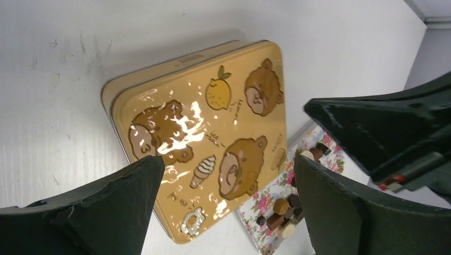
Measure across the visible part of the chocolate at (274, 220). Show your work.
Real size ≈ 3.5 cm
Opposite edges: (268, 227), (281, 215)
Size in pixels = √((281 - 268)² + (227 - 215)²) = 18 px
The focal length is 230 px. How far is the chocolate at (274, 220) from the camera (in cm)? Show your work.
Depth = focal length × real size / size in pixels = 230 × 3.5 / 18 = 44.7 cm
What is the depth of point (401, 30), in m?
0.554
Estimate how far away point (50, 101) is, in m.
0.192
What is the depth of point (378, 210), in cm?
6.4
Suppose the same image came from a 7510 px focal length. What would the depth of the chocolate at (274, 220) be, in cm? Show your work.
Depth = focal length × real size / size in pixels = 7510 × 3.5 / 18 = 1460.3 cm
